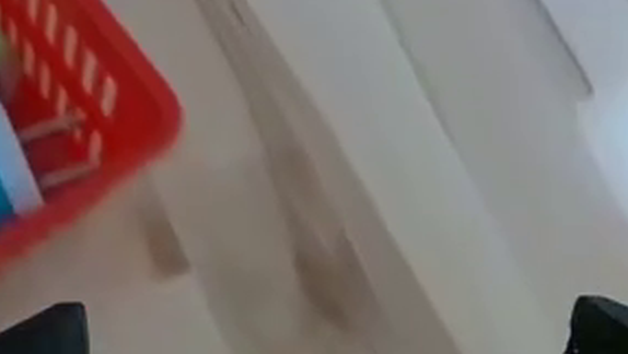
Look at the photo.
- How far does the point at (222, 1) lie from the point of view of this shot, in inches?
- It's roughly 8.6 inches from the lens.
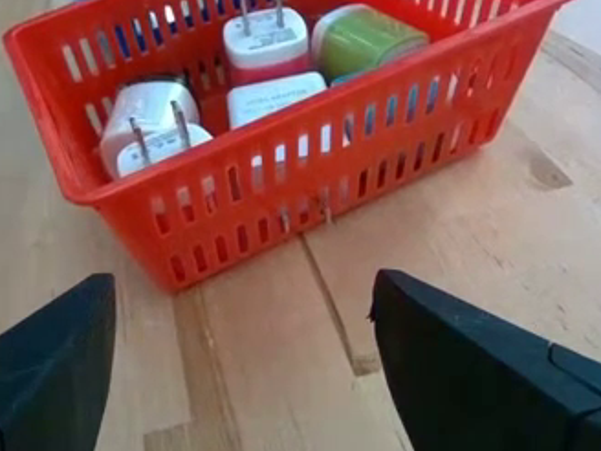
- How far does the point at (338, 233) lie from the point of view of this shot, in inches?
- It's roughly 7.7 inches from the lens.
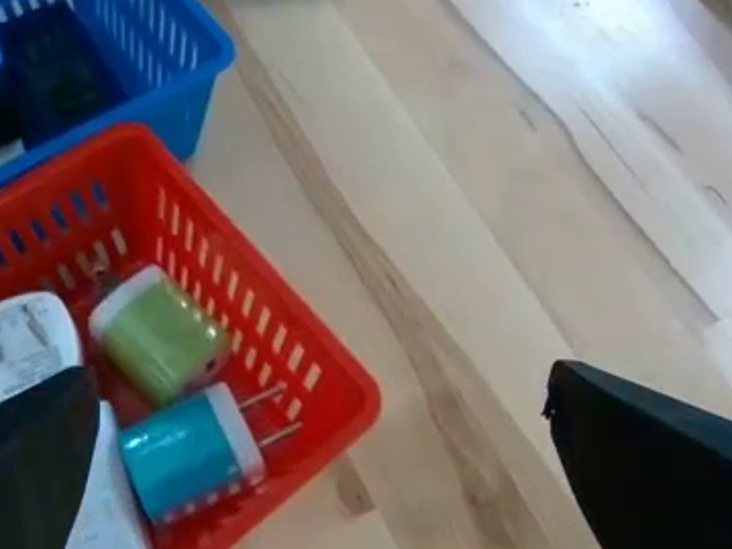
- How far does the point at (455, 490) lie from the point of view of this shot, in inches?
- It's roughly 8.5 inches from the lens.
